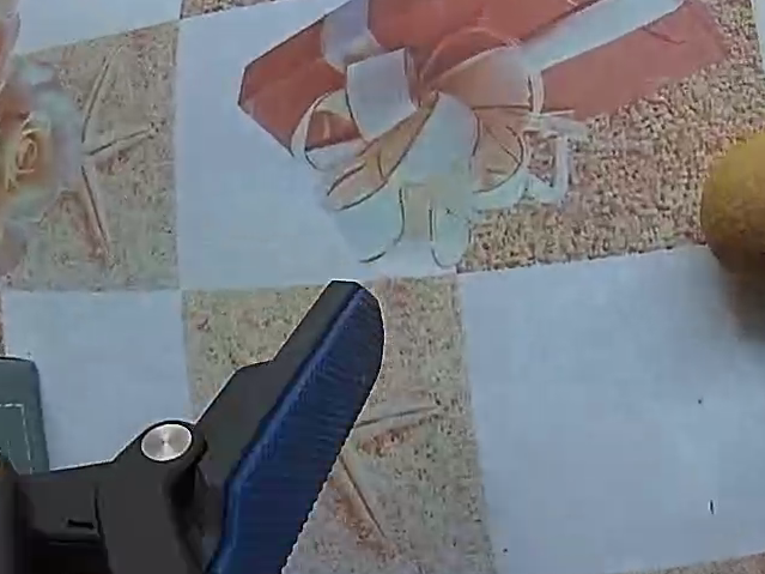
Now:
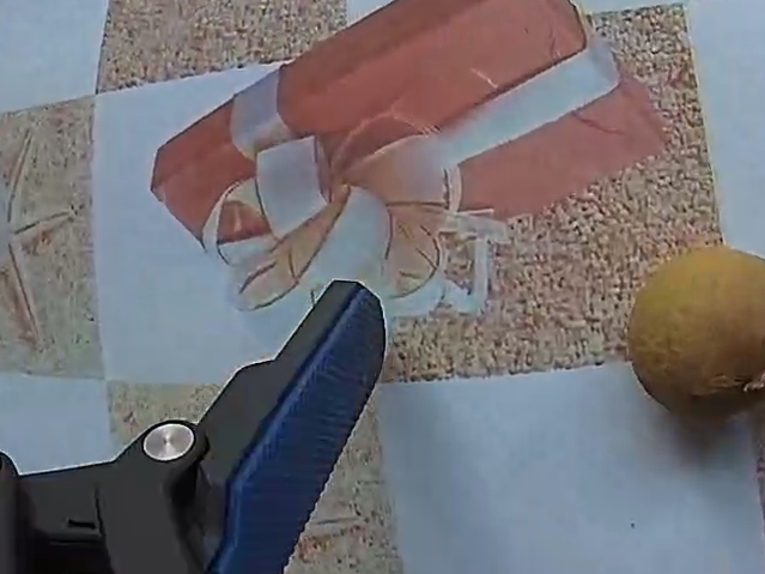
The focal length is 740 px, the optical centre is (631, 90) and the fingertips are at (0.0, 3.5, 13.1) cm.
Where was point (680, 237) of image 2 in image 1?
[740, 134]
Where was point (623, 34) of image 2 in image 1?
out of view
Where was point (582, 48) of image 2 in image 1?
out of view
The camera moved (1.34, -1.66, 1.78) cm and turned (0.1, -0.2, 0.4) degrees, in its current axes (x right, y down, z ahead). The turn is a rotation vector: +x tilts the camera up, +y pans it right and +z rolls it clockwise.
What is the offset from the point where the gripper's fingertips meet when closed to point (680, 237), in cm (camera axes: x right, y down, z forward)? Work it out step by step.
Match in image 1: (740, 134)
Lens distortion: small
With the camera's turn undone = (740, 134) rotated by (-0.1, 0.2, -0.4) degrees = (743, 135)
Parallax in y = 135 - 237 = -102 px
Pixels from centre = 135 - 90 = 45 px
Depth = (focal length × move down - pixels from centre × move ahead) / parallax = (740 × (-1.66) - 45 × 1.78) / (-102) = (-1228.4 - 80.1) / (-102) = -1308.5 / (-102) = 12.8 cm
Right of the camera = (x - centre x) × depth / focal length = (680 - 631) × 12.8 / 740 = 0.8 cm
Down from the camera = (y - centre y) × depth / focal length = (237 - 90) × 12.8 / 740 = 2.5 cm
Offset = (right, down, depth) - fingertips = (0.8, 2.5, 12.8) - (0.0, 3.5, 13.1) = (0.8, -1.0, -0.3) cm
Is that point where the fingertips would close? yes
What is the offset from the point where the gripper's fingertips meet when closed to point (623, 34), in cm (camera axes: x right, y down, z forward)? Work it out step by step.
Match in image 1: out of view, so can't triangulate
Depth by eye ≈ 13.7 cm
Right of the camera = (x - centre x) × depth / focal length = (623 - 631) × 13.7 / 740 = -0.1 cm
Down from the camera = (y - centre y) × depth / focal length = (34 - 90) × 13.7 / 740 = -1.0 cm
Offset = (right, down, depth) - fingertips = (-0.1, -1.0, 13.7) - (0.0, 3.5, 13.1) = (-0.1, -4.5, 0.6) cm
Is that point where the fingertips would close? no
